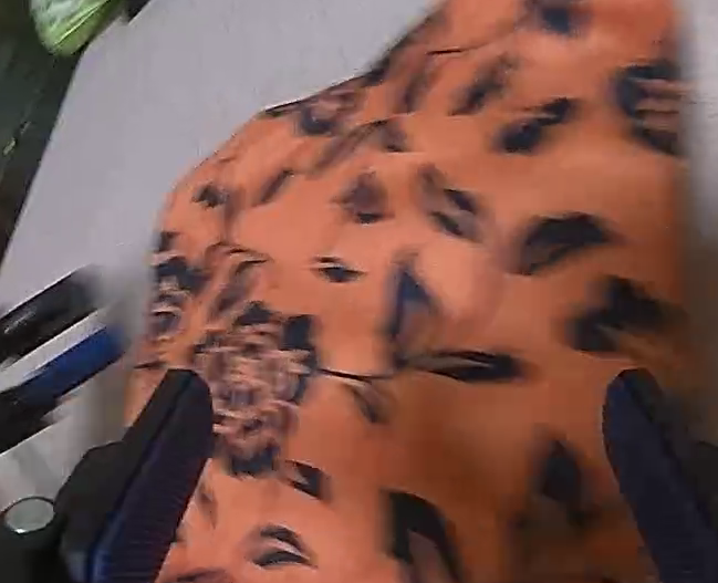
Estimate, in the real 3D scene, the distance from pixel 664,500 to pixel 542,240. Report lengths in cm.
12 centimetres
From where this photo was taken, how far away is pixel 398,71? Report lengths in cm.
25 centimetres
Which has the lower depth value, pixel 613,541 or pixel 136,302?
Pixel 613,541
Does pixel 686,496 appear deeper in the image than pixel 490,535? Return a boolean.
False
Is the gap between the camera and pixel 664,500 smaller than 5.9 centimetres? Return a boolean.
False
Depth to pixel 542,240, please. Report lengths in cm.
20 centimetres
